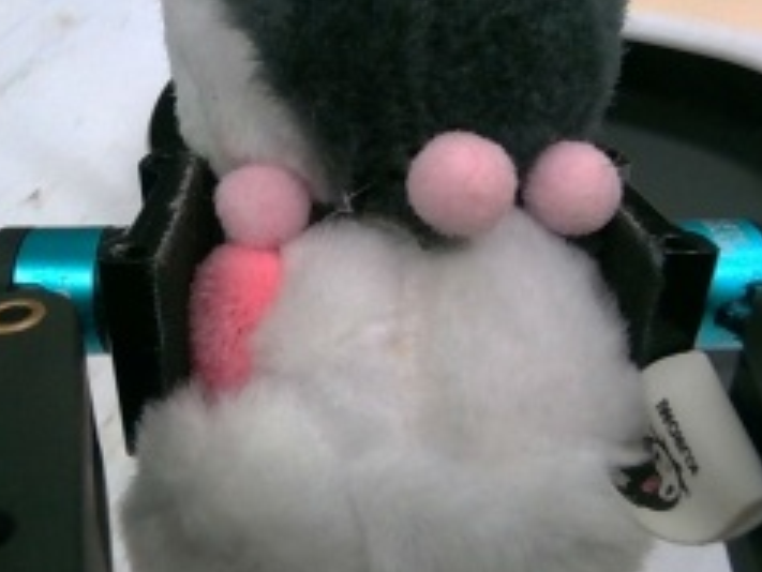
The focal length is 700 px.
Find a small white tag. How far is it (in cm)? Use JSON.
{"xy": [702, 496], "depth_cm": 7.0}
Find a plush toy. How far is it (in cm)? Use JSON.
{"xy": [384, 445], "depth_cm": 7.5}
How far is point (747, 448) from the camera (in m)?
0.07
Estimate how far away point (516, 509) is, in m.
0.07
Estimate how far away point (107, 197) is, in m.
0.35
